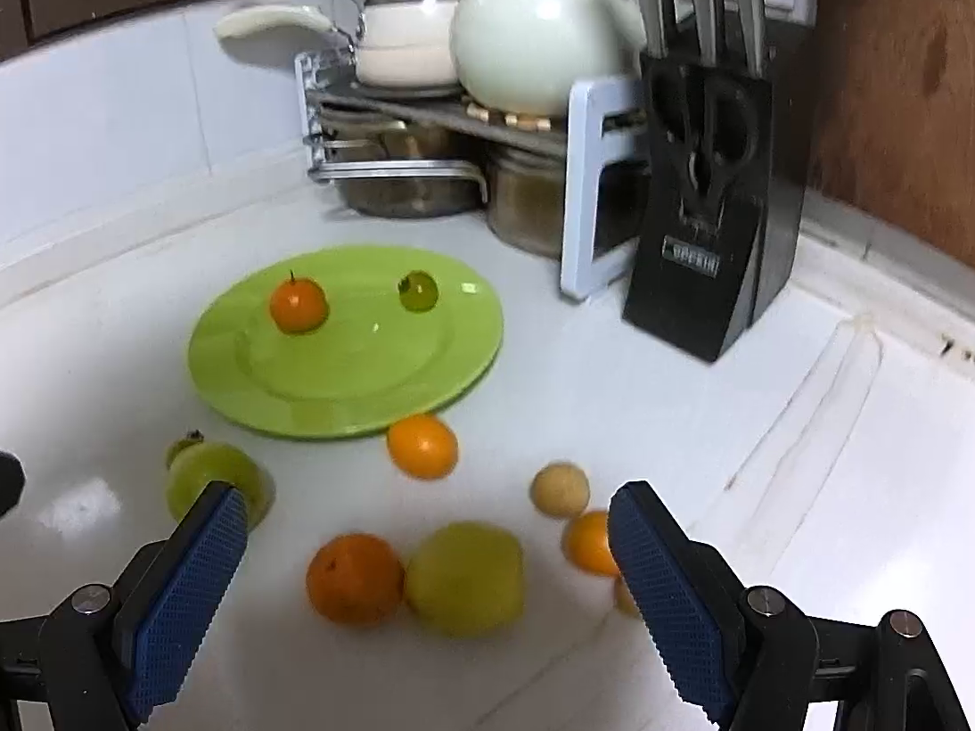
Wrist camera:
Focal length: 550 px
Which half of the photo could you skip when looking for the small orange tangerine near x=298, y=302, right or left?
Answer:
right
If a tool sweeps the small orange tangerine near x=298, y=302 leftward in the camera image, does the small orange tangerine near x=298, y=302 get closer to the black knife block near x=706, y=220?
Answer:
no
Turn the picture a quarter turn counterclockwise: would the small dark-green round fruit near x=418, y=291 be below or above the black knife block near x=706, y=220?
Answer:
below
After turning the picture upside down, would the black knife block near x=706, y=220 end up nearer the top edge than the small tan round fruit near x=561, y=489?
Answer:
no
